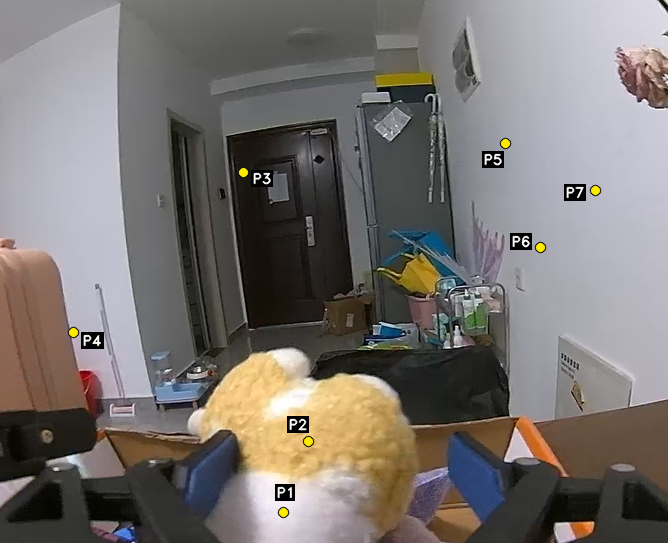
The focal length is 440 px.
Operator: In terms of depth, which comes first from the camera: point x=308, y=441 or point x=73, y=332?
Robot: Point x=308, y=441
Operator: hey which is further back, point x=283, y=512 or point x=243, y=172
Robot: Point x=243, y=172
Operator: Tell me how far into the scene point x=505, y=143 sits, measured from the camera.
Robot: 162 centimeters
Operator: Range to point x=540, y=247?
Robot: 139 centimeters
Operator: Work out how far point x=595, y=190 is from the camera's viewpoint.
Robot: 96 centimeters
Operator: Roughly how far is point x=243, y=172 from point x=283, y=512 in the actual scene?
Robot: 482 centimeters
